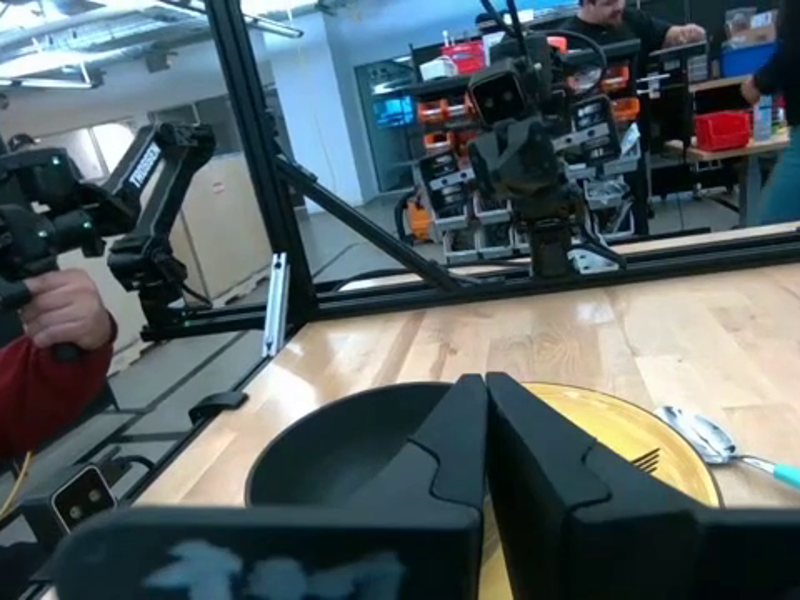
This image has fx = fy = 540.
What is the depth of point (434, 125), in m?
2.235
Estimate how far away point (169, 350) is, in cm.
338.7
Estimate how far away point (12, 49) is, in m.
3.956
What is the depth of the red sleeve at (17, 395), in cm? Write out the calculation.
True size ≈ 11.6 cm
Edge pixels: (9, 345), (27, 451)
Size in pixels = √((27 − 9)² + (451 − 345)²) = 108 px
Distance = focal length × true size / size in pixels = 540 × 11.6 / 108 = 58.0 cm
